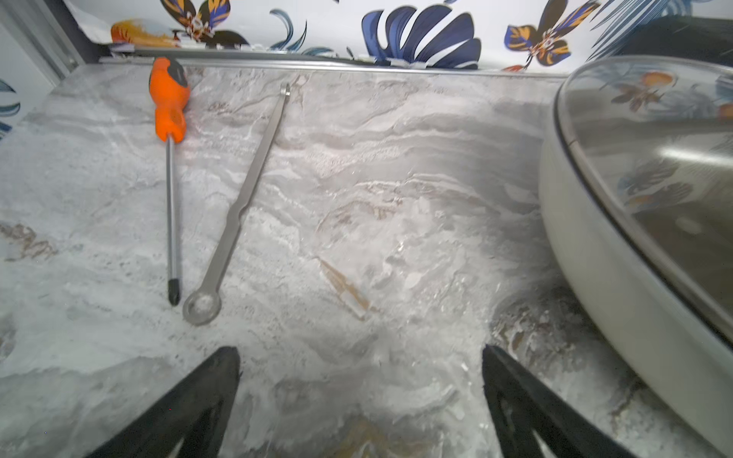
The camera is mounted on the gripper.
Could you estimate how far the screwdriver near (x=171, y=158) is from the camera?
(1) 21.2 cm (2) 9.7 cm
1
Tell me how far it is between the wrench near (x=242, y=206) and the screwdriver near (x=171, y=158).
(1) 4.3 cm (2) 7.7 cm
2
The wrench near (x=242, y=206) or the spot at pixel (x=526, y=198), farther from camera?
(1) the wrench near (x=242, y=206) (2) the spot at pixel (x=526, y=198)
2
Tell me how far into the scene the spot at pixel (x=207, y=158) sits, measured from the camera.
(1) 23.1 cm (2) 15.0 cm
1
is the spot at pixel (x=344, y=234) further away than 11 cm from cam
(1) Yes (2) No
1
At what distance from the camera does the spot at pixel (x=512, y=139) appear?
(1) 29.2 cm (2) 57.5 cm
1
